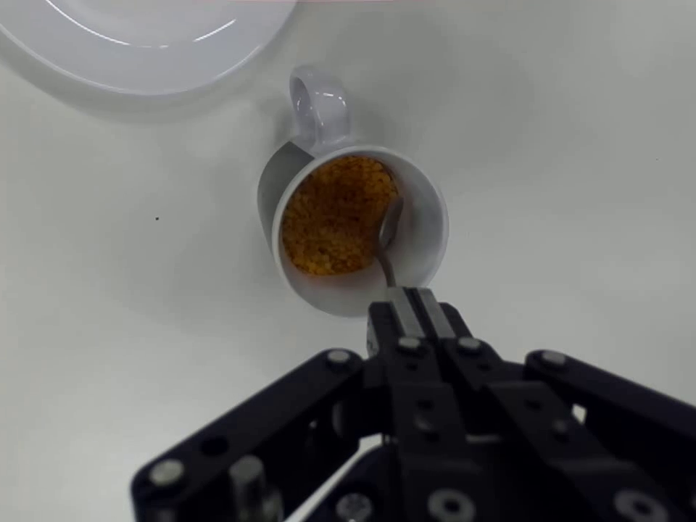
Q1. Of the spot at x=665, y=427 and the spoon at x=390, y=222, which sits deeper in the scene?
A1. spoon at x=390, y=222

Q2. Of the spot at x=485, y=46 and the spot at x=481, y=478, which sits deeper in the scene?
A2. spot at x=485, y=46

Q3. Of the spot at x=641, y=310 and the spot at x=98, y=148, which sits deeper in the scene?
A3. spot at x=641, y=310

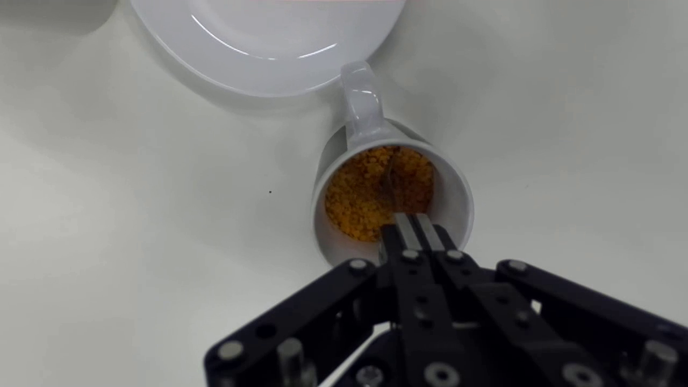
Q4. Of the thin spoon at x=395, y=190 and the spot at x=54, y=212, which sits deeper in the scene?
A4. spot at x=54, y=212

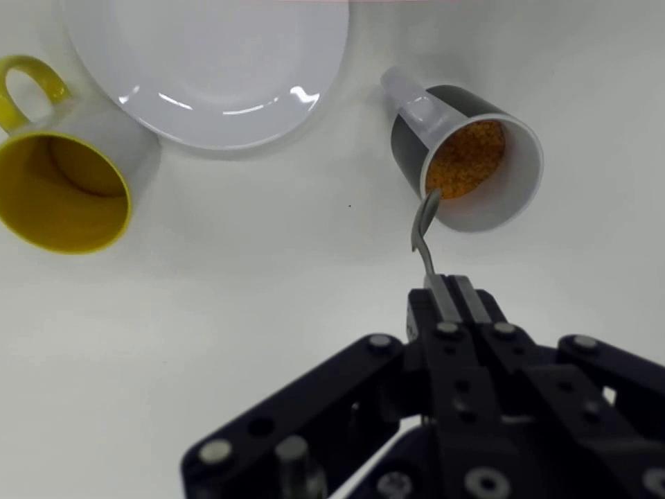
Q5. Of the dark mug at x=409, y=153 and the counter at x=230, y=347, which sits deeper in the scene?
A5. counter

